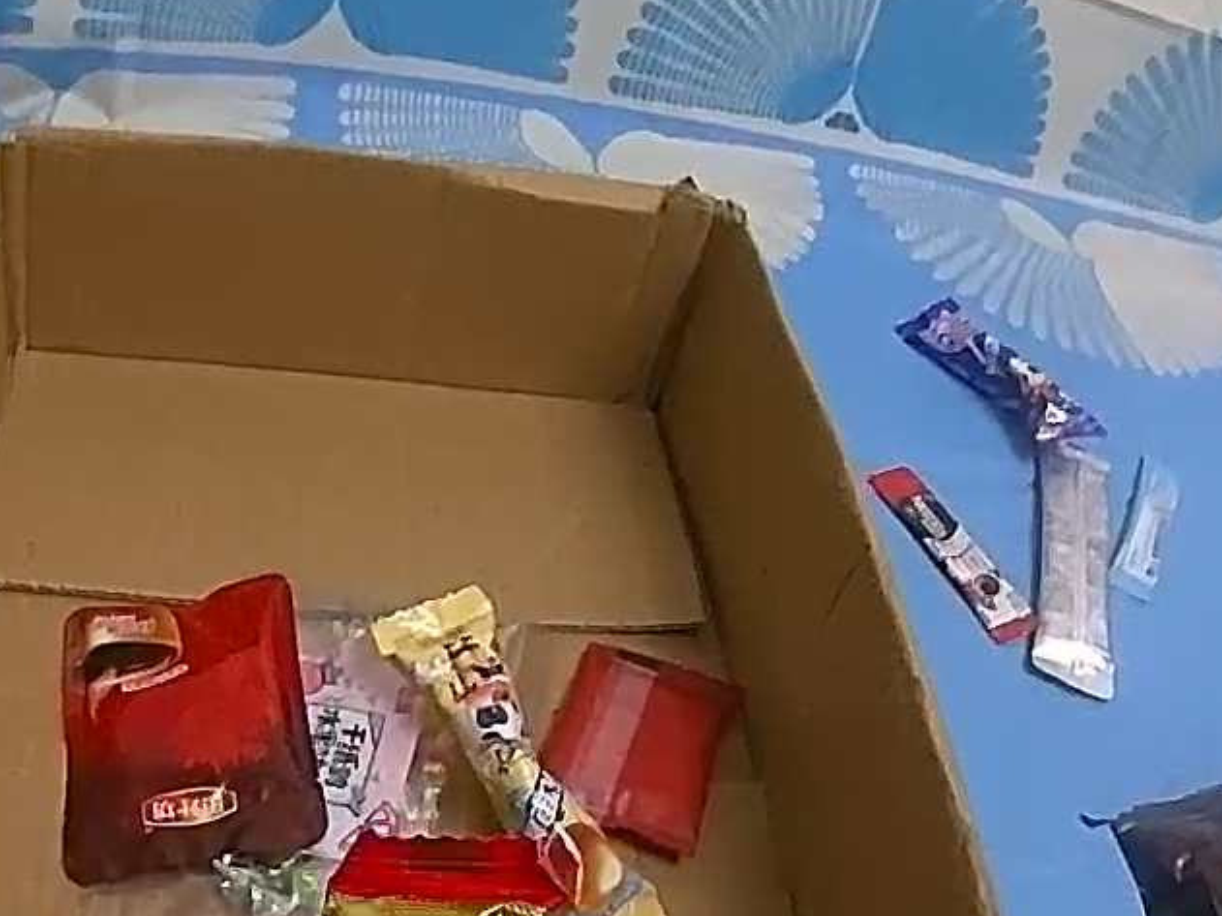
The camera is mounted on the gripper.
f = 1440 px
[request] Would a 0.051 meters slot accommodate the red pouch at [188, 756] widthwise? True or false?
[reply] false
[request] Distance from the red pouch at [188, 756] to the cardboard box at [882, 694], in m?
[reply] approx. 0.202 meters
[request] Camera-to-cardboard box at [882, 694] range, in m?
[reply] approx. 0.388 meters
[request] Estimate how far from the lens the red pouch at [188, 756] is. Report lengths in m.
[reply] approx. 0.424 meters
